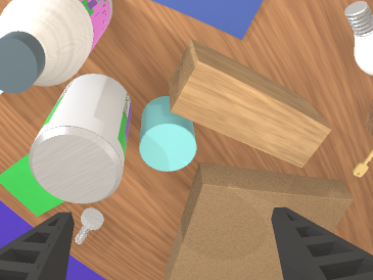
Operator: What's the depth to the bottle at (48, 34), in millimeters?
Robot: 159
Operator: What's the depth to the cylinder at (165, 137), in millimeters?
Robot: 287
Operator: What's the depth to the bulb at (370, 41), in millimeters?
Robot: 269
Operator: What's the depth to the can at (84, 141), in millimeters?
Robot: 222
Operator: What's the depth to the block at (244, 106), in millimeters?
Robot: 267
